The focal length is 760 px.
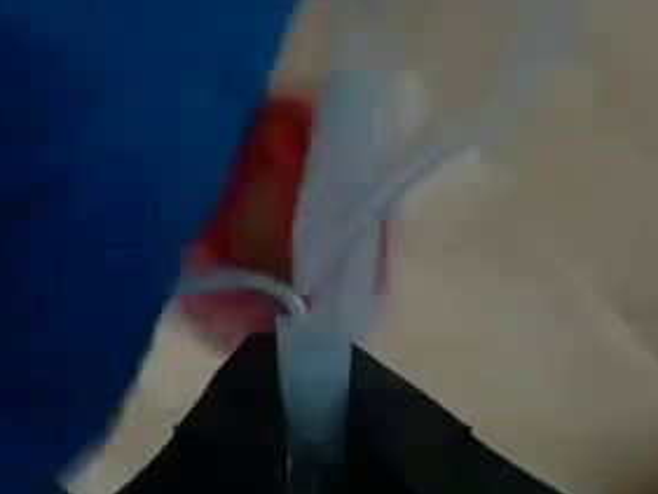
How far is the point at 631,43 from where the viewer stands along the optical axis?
26.8 cm

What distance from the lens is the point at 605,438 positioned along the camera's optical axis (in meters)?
0.336

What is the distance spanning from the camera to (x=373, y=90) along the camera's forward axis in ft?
0.898

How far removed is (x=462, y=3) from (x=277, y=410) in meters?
0.211

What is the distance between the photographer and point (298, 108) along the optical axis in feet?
0.899

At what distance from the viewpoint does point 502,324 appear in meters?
0.315

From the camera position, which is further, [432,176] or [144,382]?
[144,382]

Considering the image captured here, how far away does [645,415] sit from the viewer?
33.0 cm

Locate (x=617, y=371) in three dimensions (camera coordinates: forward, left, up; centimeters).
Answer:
(32.3, -11.3, -4.9)

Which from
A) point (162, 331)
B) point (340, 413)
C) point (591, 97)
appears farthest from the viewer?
point (162, 331)

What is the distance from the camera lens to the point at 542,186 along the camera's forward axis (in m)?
0.290

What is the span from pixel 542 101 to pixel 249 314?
135 millimetres

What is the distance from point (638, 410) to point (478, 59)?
162mm

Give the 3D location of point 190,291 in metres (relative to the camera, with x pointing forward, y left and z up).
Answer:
(0.303, 0.056, -0.018)

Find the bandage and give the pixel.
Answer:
(338, 207)

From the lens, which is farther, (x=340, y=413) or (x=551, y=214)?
(x=551, y=214)

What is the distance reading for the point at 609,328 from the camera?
0.315m

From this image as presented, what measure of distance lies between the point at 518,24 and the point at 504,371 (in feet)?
0.455
